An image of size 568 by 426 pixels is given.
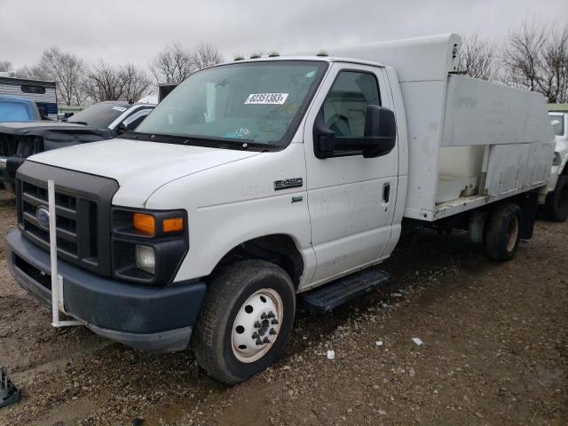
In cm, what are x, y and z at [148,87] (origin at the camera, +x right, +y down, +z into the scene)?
(-1449, -1344, 4991)

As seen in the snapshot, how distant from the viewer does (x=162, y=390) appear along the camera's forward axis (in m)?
3.08

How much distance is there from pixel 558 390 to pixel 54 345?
3.69m

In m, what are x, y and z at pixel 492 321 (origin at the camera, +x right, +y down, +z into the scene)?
(1.94, 1.01, 4.34)

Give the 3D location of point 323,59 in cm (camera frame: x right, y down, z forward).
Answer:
(30, -117, 356)

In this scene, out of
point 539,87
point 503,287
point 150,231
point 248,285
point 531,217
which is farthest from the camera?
point 539,87

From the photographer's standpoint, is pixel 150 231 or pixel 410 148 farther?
pixel 410 148

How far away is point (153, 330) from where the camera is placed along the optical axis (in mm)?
2568

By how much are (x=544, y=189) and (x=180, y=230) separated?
6.05 meters

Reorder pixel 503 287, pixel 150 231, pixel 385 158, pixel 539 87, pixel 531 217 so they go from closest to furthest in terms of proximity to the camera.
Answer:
pixel 150 231
pixel 385 158
pixel 503 287
pixel 531 217
pixel 539 87

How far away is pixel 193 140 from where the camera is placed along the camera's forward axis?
10.9 ft

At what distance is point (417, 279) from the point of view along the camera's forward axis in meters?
5.43

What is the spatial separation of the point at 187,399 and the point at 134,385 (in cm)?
40

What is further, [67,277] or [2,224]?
[2,224]

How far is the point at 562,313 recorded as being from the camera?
15.0ft

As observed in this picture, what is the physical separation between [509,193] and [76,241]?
4.94 meters

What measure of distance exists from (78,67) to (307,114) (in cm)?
6129

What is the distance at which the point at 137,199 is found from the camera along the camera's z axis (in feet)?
8.17

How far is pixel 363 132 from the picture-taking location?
12.3 ft

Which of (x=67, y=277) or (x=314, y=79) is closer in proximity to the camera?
(x=67, y=277)

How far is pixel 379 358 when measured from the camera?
357 cm

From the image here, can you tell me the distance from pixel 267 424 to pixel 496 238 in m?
4.18

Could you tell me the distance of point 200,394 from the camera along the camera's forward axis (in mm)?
3066
